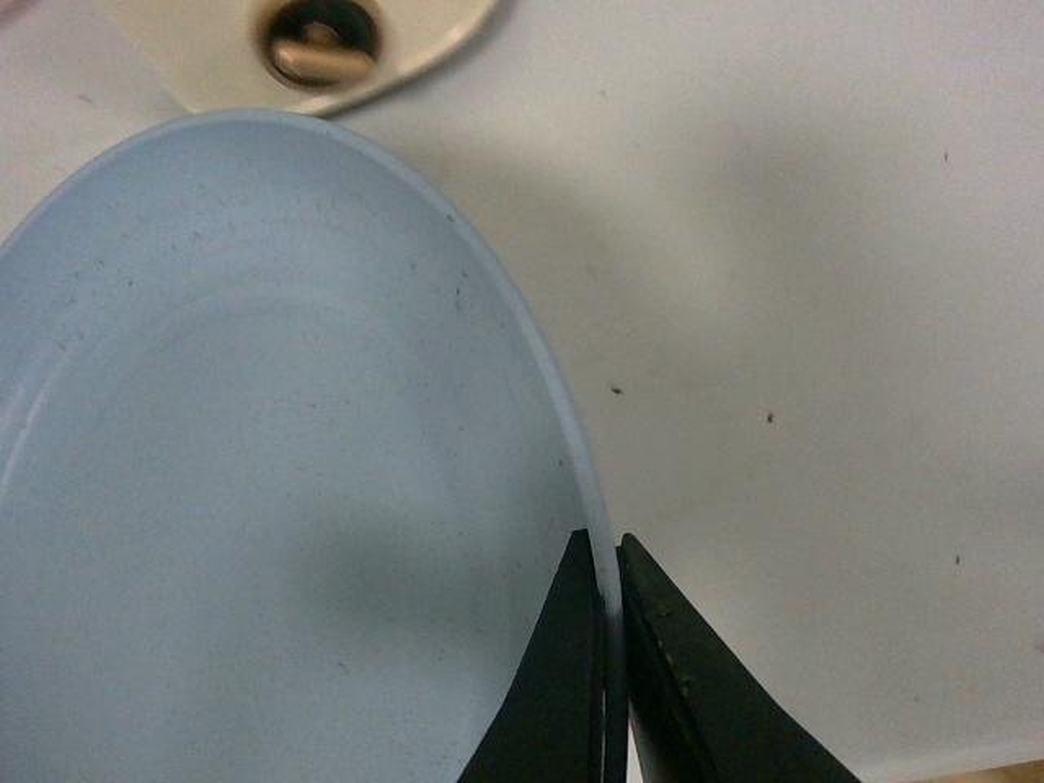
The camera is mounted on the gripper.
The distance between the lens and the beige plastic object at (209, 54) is 0.188m.
